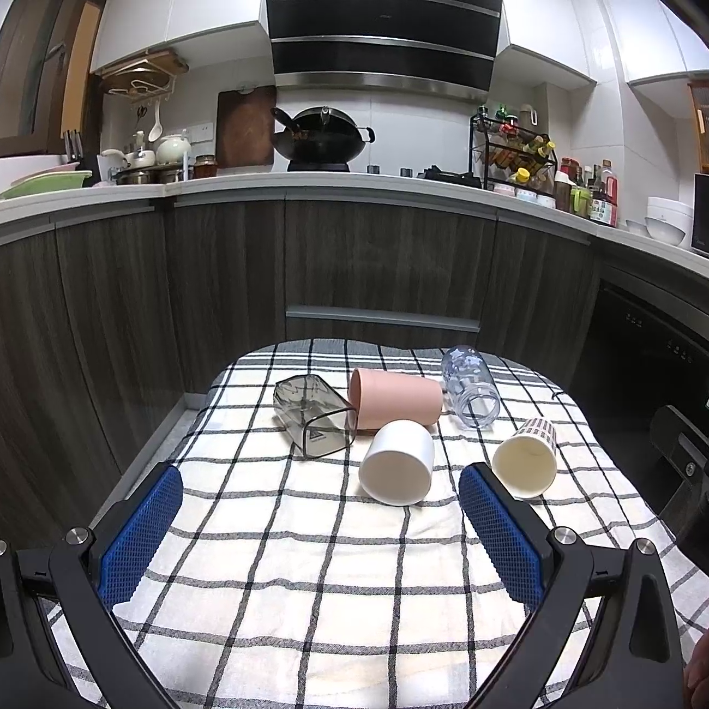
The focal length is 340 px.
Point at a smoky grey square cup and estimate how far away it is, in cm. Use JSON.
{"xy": [314, 418], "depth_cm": 36.4}
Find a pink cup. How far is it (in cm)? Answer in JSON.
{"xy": [396, 398], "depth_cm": 37.2}
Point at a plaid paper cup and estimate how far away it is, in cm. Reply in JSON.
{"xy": [527, 456], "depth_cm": 28.8}
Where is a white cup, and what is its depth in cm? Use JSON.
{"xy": [398, 464], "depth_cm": 27.8}
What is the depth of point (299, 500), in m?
0.302
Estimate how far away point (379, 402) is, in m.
0.368
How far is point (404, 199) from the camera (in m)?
0.785
